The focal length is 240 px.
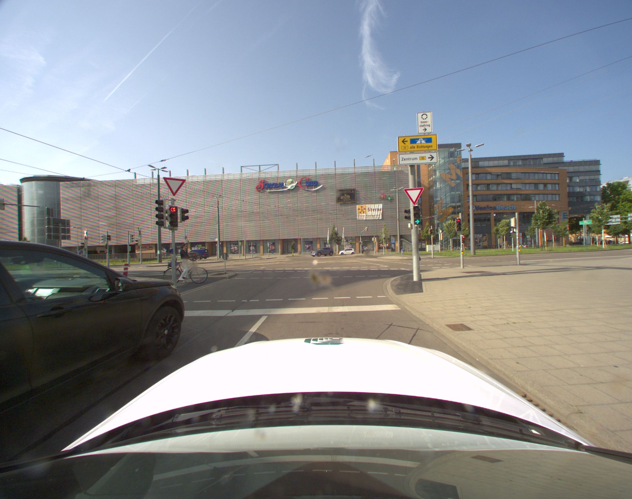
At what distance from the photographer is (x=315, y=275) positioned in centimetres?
1296

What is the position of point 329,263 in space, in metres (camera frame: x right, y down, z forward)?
(0.82, 1.37, 20.64)

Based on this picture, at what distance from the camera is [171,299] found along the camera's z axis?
3.57 metres

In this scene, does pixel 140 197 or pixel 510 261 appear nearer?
pixel 510 261

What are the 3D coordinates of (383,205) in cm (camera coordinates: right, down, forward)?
(1701, -1144, 6400)

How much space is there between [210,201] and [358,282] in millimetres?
66682

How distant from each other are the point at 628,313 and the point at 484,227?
76.9 m

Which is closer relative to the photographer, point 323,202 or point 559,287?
point 559,287

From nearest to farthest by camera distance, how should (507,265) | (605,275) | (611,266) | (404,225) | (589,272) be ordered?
1. (605,275)
2. (589,272)
3. (611,266)
4. (507,265)
5. (404,225)

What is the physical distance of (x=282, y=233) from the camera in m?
65.6

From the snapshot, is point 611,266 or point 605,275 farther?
point 611,266

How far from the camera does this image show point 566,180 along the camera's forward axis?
235 ft

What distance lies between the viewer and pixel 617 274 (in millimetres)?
8810

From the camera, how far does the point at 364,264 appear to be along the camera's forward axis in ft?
62.0

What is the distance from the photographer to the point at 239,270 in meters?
16.8

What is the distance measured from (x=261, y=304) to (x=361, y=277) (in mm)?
6589

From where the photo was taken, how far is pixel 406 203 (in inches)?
2500

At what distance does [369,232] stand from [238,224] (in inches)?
1437

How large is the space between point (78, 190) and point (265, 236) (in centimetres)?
6102

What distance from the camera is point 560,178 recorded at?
2798 inches

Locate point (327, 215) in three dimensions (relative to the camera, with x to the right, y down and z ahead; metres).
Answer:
(1.80, -8.95, 64.90)

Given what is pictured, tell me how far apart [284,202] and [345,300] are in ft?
219

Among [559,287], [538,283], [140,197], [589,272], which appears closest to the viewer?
[559,287]
